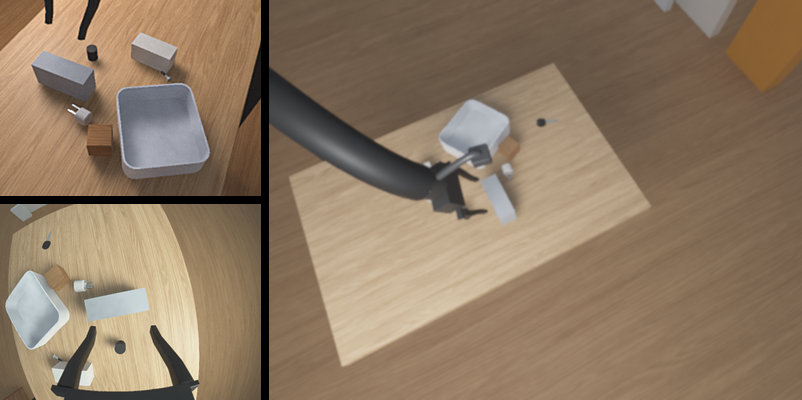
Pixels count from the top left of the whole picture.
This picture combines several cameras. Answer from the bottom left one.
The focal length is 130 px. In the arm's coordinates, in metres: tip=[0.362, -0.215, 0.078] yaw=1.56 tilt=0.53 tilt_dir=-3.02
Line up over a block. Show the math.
Block: pixel (116, 305)
Going straight down, the gripper lands at: (123, 320)
Gap right in the image ≈ -0.012 m
Gap up in the image ≈ 0.034 m
Image right, in the arm's axes = (cos(yaw), sin(yaw)) = (cos(1.56), sin(1.56)) = (0.011, 1.000)
Image up, in the arm's axes = (-sin(yaw), cos(yaw)) = (-1.000, 0.011)
Move = gap right × image right + gap up × image up = -0.012 × (0.011, 1.000) + 0.034 × (-1.000, 0.011) = (-0.034, -0.012) m
Target = tip + move = (0.362, -0.215) + (-0.034, -0.012) = (0.328, -0.227) m
Length of the move = √((-0.034)² + (-0.012)²) = 0.036 m
Lined up already (within 0.02 m)? 0.036 ≥ 0.02, so no
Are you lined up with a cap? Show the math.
Cap: pixel (120, 347)
Going straight down, the gripper lands at: (123, 320)
Gap right in the image ≈ -0.006 m
Gap up in the image ≈ -0.051 m
Image right, in the arm's axes = (cos(yaw), sin(yaw)) = (cos(1.56), sin(1.56)) = (0.011, 1.000)
Image up, in the arm's axes = (-sin(yaw), cos(yaw)) = (-1.000, 0.011)
Move = gap right × image right + gap up × image up = -0.006 × (0.011, 1.000) + (-0.051) × (-1.000, 0.011) = (0.051, -0.007) m
Target = tip + move = (0.362, -0.215) + (0.051, -0.007) = (0.413, -0.222) m
Length of the move = √(0.051² + (-0.007)²) = 0.051 m
Lined up (within 0.02 m)? 0.051 ≥ 0.02, so no
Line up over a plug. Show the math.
Plug: pixel (81, 285)
Going straight down, the gripper lands at: (123, 320)
Gap right in the image ≈ -0.087 m
Gap up in the image ≈ 0.074 m
Image right, in the arm's axes = (cos(yaw), sin(yaw)) = (cos(1.56), sin(1.56)) = (0.011, 1.000)
Image up, in the arm's axes = (-sin(yaw), cos(yaw)) = (-1.000, 0.011)
Move = gap right × image right + gap up × image up = -0.087 × (0.011, 1.000) + 0.074 × (-1.000, 0.011) = (-0.075, -0.086) m
Target = tip + move = (0.362, -0.215) + (-0.075, -0.086) = (0.287, -0.301) m
Length of the move = √((-0.075)² + (-0.086)²) = 0.114 m
Lined up already (within 0.02 m)? 0.114 ≥ 0.02, so no
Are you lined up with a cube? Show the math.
Cube: pixel (57, 277)
Going straight down, the gripper lands at: (123, 320)
Gap right in the image ≈ -0.140 m
Gap up in the image ≈ 0.092 m
Image right, in the arm's axes = (cos(yaw), sin(yaw)) = (cos(1.56), sin(1.56)) = (0.011, 1.000)
Image up, in the arm's axes = (-sin(yaw), cos(yaw)) = (-1.000, 0.011)
Move = gap right × image right + gap up × image up = -0.140 × (0.011, 1.000) + 0.092 × (-1.000, 0.011) = (-0.094, -0.139) m
Target = tip + move = (0.362, -0.215) + (-0.094, -0.139) = (0.268, -0.354) m
Length of the move = √((-0.094)² + (-0.139)²) = 0.168 m
Lined up (within 0.02 m)? 0.168 ≥ 0.02, so no
